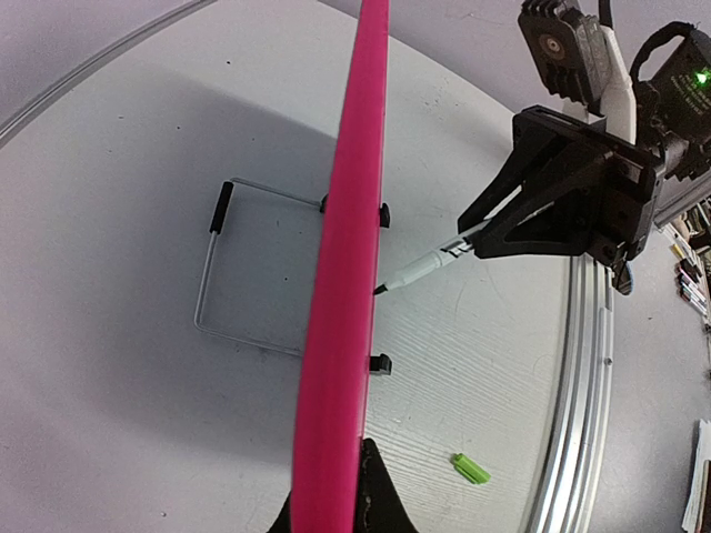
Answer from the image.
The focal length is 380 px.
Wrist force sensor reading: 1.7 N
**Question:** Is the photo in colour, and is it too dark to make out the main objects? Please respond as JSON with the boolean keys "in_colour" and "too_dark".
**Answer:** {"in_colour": true, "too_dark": false}

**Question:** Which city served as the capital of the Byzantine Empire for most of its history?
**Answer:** Constantinople

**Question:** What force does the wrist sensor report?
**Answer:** 1.7 N

**Question:** Is the marker at pixel x=428, y=264 more in the foreground than the rail at pixel x=587, y=378? Return a boolean.
**Answer:** True

**Question:** Looking at this photo, what's the depth of the point at x=421, y=430? I need it in cm.
**Answer:** 31.6 cm.

**Question:** What's the depth of the point at x=581, y=420 in this frame? I need it in cm.
**Answer:** 36.5 cm.

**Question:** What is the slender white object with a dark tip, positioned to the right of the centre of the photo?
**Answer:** It is a marker pen.

**Question:** The point at x=646, y=274 or the point at x=501, y=339, farther from camera?
**Answer:** The point at x=646, y=274.

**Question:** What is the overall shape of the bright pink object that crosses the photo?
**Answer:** Long, narrow and rod-like

